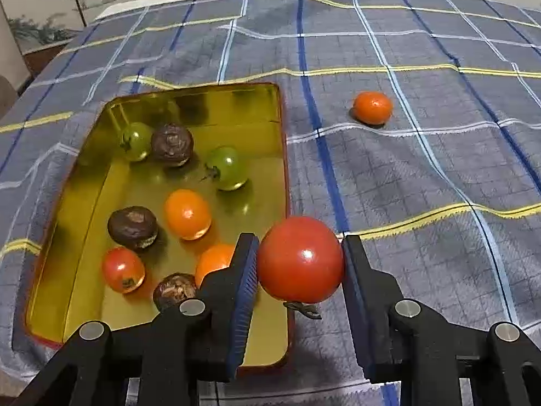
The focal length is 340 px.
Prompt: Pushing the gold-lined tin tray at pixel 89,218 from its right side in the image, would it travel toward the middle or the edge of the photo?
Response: The edge

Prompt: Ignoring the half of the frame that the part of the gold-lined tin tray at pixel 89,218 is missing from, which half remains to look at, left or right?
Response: Left

